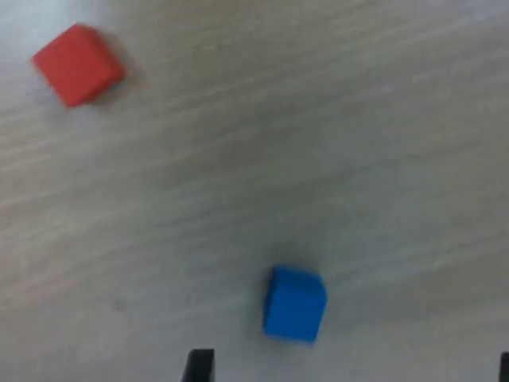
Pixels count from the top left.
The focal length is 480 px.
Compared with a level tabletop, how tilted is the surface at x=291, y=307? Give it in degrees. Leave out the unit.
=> 2
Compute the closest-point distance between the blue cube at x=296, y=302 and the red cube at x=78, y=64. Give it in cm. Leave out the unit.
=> 11.7
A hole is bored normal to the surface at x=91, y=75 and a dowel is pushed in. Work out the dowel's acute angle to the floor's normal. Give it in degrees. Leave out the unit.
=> 4
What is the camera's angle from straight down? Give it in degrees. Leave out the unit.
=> 14
